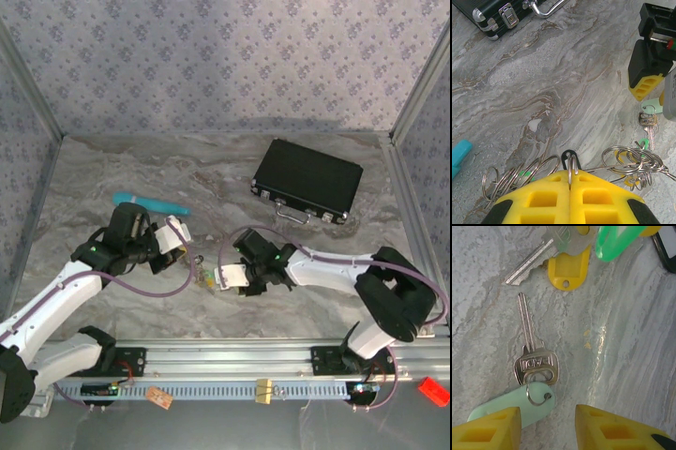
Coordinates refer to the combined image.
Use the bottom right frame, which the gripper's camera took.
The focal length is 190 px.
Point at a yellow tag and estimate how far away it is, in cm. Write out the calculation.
Location: (567, 269)
Endpoints: (548, 277), (587, 265)
Size in pixels = sqrt((587 - 548)^2 + (277 - 265)^2) = 41 px
True size: about 2.2 cm
Distance from the camera = focal length * true size / size in pixels = 190 * 2.2 / 41 = 10.2 cm
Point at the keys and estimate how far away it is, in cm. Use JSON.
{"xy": [534, 357], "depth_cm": 10.6}
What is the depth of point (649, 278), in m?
0.123
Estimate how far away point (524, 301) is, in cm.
10.3
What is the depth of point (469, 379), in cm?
9.8
